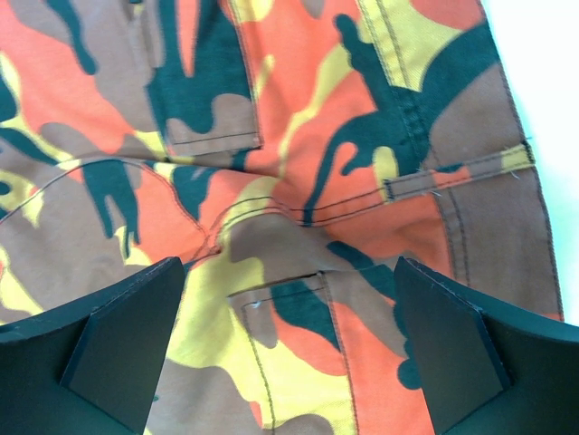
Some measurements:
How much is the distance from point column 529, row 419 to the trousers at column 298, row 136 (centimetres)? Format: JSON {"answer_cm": 14.9}
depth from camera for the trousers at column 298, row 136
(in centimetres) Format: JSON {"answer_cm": 18.6}
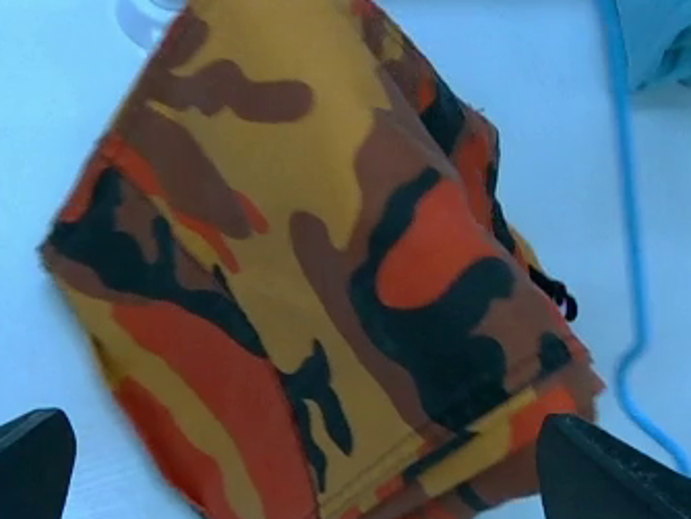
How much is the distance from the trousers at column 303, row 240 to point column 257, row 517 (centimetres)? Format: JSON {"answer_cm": 15.0}
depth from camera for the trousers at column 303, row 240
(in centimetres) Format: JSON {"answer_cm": 30.1}
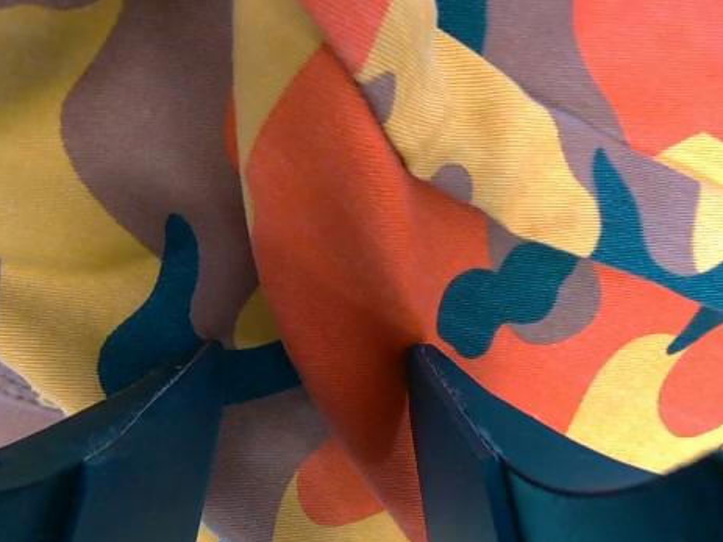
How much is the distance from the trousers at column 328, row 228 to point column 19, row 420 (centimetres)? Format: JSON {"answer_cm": 8.7}
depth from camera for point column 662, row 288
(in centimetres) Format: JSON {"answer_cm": 15.3}
